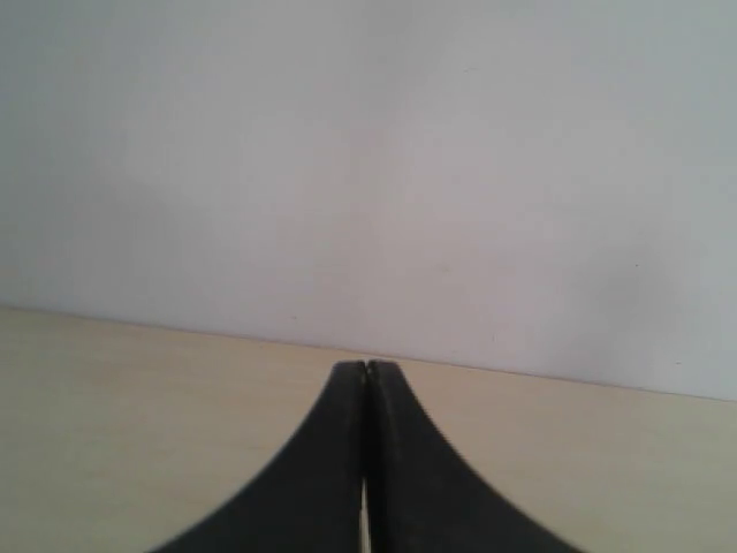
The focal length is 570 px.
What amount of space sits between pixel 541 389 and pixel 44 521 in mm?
530

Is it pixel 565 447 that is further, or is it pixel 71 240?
pixel 71 240

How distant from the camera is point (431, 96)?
619 mm

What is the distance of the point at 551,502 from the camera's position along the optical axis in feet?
1.601

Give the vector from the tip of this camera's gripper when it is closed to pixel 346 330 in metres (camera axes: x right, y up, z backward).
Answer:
(-0.027, -0.066, -0.579)

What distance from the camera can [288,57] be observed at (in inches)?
23.66

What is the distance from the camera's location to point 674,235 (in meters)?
0.683

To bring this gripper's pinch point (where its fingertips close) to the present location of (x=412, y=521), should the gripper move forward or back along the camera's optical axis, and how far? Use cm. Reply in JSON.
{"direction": "back", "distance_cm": 5.6}

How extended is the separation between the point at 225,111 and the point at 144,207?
144 millimetres

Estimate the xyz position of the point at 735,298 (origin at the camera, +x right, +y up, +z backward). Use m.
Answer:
(0.459, -0.060, -0.713)

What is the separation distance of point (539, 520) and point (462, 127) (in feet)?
1.294

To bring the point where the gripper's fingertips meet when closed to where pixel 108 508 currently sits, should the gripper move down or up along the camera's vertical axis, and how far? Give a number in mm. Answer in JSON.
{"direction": "down", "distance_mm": 150}

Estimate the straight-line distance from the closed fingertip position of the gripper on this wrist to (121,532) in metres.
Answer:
0.349

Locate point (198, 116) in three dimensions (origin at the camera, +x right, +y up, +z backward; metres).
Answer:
(-0.181, 0.145, -0.615)

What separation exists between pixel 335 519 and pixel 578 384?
72.9cm

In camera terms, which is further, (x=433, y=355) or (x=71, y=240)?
(x=433, y=355)

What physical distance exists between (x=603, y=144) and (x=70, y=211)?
60.4 cm

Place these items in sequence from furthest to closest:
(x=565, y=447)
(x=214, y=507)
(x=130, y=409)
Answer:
(x=565, y=447) → (x=130, y=409) → (x=214, y=507)

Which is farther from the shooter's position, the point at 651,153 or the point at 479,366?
the point at 479,366

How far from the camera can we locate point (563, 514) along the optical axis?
1.561ft

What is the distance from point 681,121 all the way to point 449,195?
0.269m

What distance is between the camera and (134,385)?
559 millimetres

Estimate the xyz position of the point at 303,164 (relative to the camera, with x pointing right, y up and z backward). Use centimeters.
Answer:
(-7.0, 9.7, -63.5)

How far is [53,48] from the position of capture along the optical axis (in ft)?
1.932

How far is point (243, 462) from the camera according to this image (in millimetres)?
473

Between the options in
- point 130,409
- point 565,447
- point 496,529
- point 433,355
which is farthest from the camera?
point 433,355

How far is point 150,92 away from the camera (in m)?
0.606
